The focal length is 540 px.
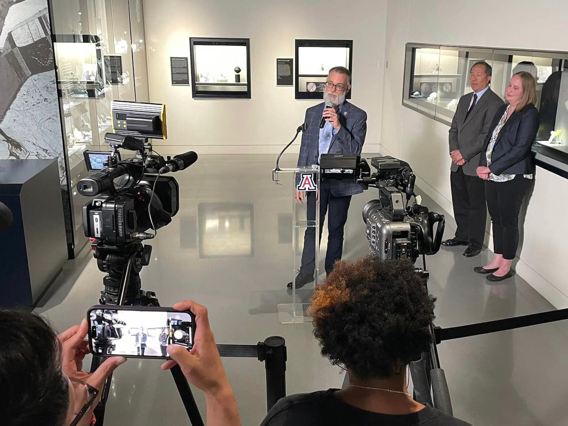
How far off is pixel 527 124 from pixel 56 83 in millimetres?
3657

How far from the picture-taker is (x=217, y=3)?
8.69 metres

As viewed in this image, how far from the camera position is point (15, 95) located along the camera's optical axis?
4.35 meters

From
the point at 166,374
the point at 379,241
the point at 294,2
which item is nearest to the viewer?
the point at 379,241

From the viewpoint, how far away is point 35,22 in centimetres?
429

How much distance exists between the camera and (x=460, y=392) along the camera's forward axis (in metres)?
2.86

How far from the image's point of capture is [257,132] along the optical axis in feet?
30.4

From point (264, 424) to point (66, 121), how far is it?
4.17 metres

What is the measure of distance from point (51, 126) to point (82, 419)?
399cm

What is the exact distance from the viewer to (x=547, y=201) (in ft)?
13.0

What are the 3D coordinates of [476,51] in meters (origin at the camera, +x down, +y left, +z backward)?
(-1.58, -1.88, -5.17)

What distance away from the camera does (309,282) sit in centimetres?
396

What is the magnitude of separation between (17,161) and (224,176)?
364 centimetres

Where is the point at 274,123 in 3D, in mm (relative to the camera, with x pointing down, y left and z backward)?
(-1517, 148, -9233)

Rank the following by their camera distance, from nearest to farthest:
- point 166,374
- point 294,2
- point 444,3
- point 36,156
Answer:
point 166,374 < point 36,156 < point 444,3 < point 294,2

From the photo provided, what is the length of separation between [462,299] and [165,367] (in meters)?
3.06

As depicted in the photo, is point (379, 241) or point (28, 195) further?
point (28, 195)

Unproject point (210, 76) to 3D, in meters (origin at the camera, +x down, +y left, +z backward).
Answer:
(-2.24, 1.20, -8.99)

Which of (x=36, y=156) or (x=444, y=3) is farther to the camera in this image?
(x=444, y=3)

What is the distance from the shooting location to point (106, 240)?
2.40 meters

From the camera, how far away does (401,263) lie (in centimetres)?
123

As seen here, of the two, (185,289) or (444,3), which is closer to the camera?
(185,289)

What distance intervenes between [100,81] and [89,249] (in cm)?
195
